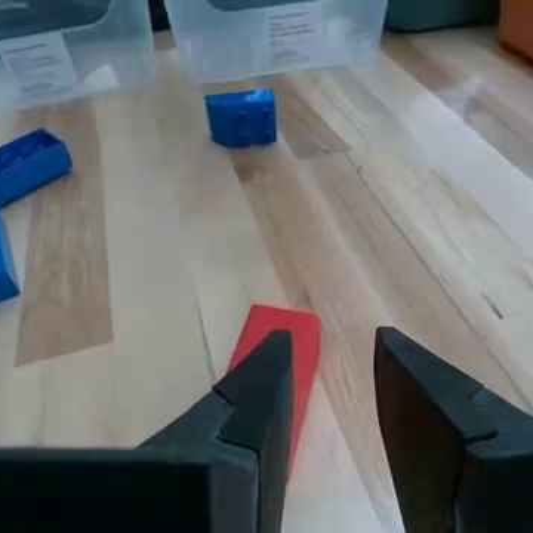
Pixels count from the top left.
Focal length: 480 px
<question>Fingertips: closer than 6.1 inches to the red brick seen at (305, 347)? (yes/no)</question>
<answer>yes</answer>
